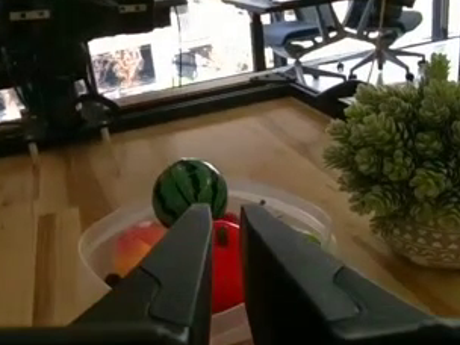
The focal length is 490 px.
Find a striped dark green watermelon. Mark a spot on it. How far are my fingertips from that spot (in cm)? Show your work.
Where the fingertips would meet: pixel (228, 225), depth ≈ 10.9 cm
Striped dark green watermelon: pixel (191, 183), depth ≈ 40.5 cm
Ahead = object depth − fingertip depth = 40.5 − 10.9 = 29.6 cm
Right of the fingertips ≈ -0.2 cm
Down from the fingertips ≈ 1.6 cm
Distance = √(ahead² + right² + down²) = √(29.6² + (-0.2)² + 1.6²) = 29.6 cm
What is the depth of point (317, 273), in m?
0.072
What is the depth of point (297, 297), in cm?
6.8
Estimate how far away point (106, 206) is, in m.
0.565
